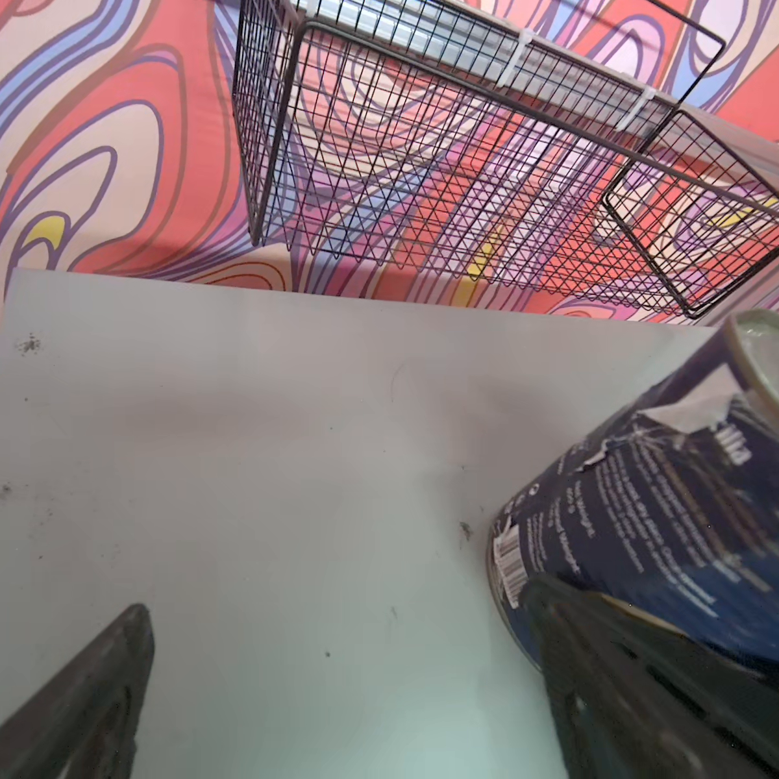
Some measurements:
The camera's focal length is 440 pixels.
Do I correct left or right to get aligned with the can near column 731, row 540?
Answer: Right.
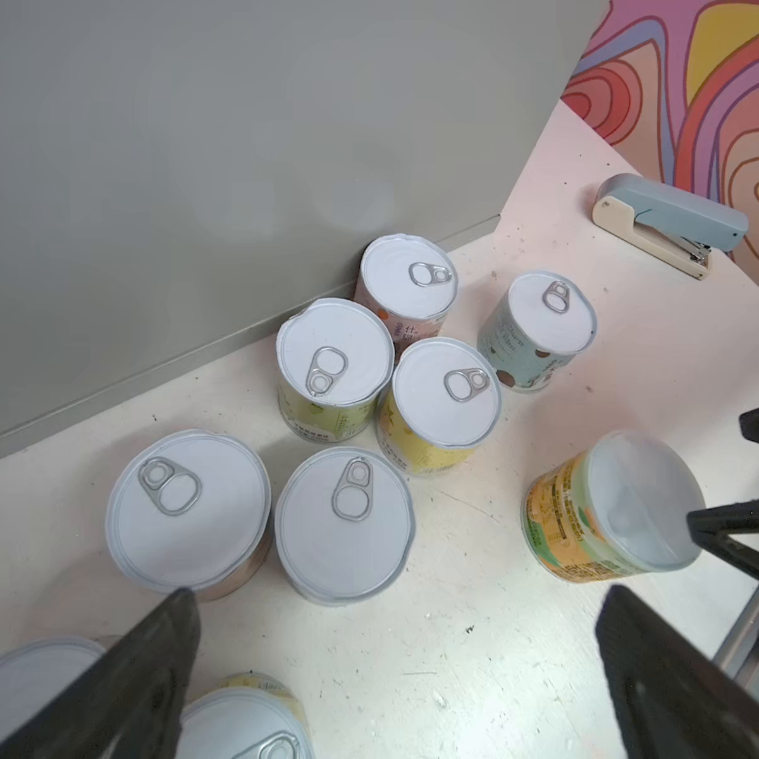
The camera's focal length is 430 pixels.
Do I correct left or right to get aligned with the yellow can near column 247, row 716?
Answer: Left.
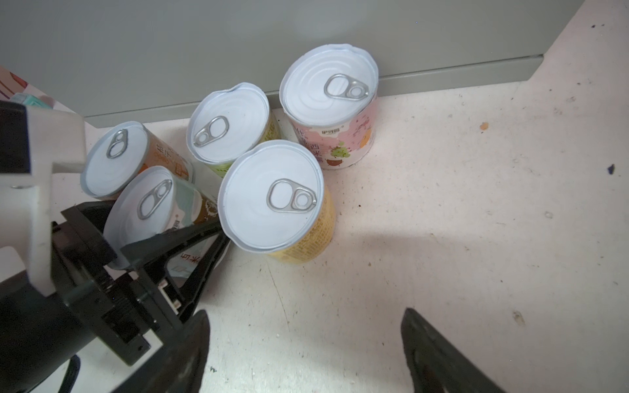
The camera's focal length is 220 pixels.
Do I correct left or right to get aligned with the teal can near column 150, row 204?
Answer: Left.
